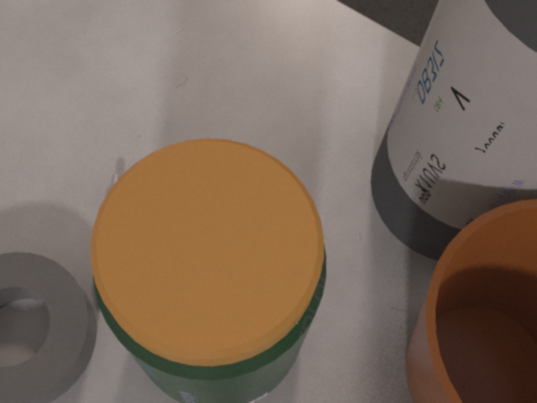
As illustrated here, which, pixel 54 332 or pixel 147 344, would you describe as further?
pixel 54 332

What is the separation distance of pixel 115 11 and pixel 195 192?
19.4 centimetres

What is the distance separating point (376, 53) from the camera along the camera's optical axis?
1.154ft

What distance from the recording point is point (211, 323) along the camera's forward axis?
0.18 meters

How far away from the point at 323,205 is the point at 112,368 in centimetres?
11.7

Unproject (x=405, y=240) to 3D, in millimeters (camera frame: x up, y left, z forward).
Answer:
(-18, -62, 308)

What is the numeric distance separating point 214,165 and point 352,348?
0.13m

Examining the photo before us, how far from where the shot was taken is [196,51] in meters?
0.35

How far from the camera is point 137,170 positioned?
0.20 m

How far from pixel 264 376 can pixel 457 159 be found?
97mm

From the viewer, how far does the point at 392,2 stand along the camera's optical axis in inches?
52.65

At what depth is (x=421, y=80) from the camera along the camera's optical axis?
23.3 cm

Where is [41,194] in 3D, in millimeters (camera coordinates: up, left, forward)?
(3, 104, 315)

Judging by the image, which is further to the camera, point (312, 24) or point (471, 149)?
point (312, 24)

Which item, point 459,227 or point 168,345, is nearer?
point 168,345

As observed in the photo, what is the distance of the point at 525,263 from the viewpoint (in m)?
0.26

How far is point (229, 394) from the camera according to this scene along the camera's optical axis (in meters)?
0.23
